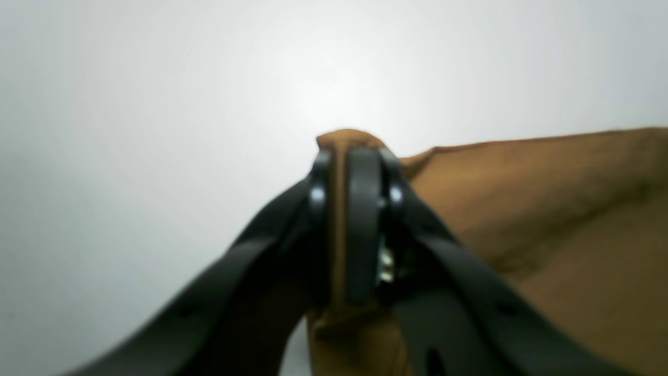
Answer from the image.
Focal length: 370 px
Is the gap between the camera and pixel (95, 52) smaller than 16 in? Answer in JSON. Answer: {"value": true}
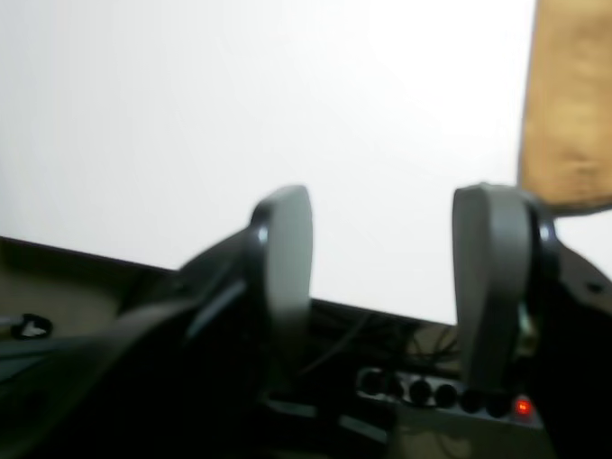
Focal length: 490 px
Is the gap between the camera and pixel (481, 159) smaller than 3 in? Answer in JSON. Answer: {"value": false}
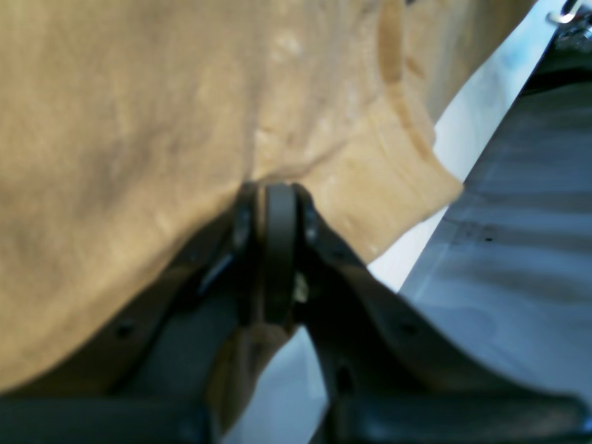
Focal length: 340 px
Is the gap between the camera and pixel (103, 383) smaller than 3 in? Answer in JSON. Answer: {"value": true}
